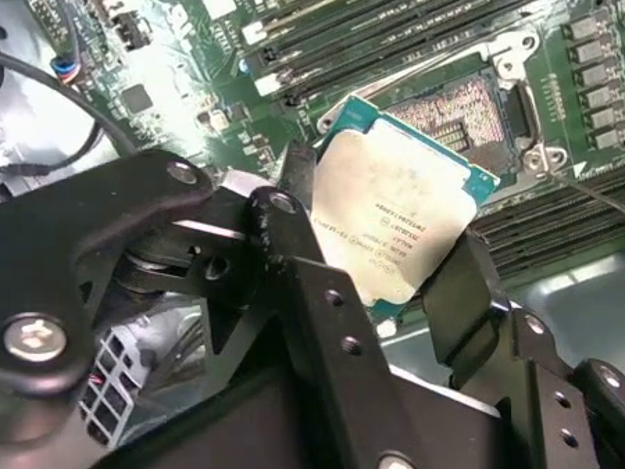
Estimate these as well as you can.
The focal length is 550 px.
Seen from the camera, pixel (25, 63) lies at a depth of 9.3 in.
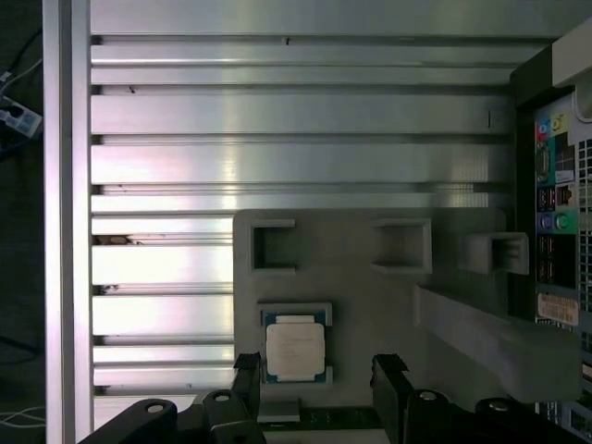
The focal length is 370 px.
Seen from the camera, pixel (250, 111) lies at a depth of 11.3 in.
